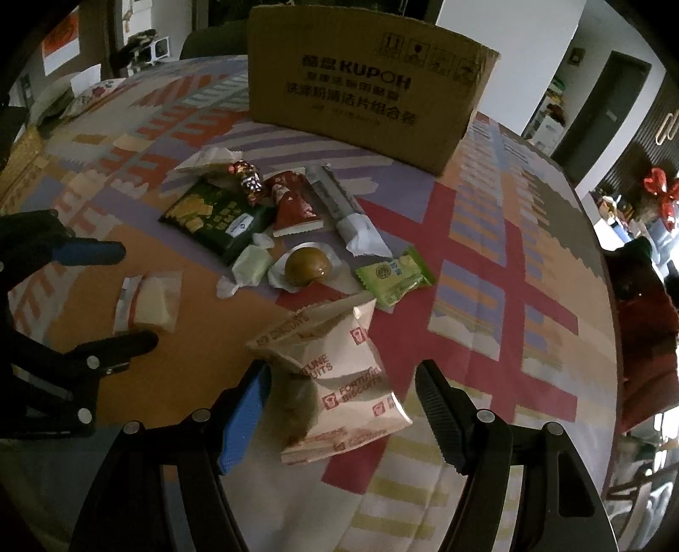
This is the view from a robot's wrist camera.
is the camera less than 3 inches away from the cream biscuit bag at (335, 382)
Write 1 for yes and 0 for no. 0
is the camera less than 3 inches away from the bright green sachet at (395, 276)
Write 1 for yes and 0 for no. 0
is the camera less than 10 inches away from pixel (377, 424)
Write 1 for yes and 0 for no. 1
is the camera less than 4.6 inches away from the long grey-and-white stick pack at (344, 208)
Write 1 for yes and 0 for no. 0
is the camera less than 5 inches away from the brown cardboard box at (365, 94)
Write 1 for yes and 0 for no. 0
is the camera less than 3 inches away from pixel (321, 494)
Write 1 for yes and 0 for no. 0
